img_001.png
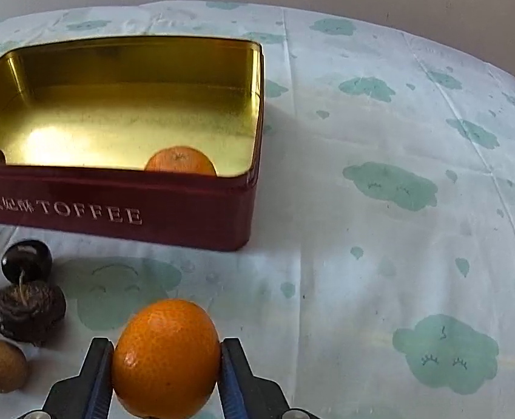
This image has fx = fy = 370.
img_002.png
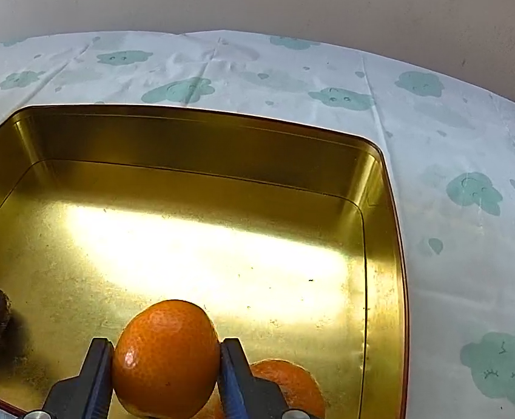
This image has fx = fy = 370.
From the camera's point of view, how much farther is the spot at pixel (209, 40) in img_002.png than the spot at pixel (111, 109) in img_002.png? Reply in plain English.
by 20.1 cm
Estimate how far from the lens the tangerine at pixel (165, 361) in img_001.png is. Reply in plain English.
Maybe 9.6 cm.
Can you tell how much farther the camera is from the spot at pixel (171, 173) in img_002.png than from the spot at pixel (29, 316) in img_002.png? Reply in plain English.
Looks like 8.0 cm.
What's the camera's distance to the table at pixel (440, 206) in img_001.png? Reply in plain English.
Roughly 24.6 cm.
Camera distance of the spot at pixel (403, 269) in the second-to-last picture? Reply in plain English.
Depth: 20.4 cm.
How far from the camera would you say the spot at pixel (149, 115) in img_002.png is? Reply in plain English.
Maybe 21.2 cm.
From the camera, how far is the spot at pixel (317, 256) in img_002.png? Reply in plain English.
It's about 20.7 cm away.
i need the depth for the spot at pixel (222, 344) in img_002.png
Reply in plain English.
The camera is 11.2 cm from the spot at pixel (222, 344) in img_002.png.
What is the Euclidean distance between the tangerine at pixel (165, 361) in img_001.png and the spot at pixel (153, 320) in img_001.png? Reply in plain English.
I'd say 1.3 cm.
